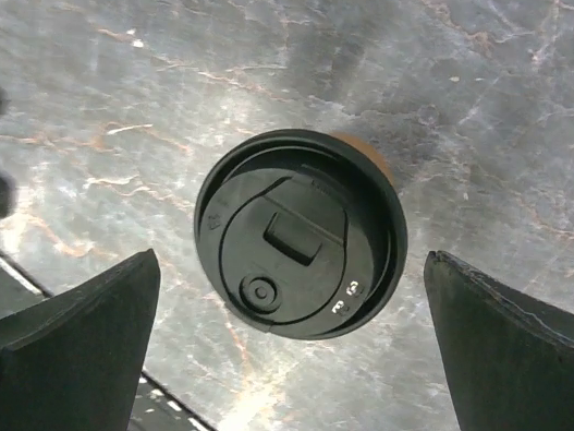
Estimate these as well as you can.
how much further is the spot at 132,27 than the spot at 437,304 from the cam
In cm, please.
Close to 14.5 centimeters.
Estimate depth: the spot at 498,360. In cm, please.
About 9.7 centimeters.
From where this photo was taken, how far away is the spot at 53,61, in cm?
Roughly 30.7 centimeters.
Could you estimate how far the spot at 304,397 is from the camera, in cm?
The camera is 32.9 centimeters from the spot at 304,397.
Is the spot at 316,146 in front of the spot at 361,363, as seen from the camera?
Yes
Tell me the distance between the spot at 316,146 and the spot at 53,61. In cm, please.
It comes to 22.2 centimeters.
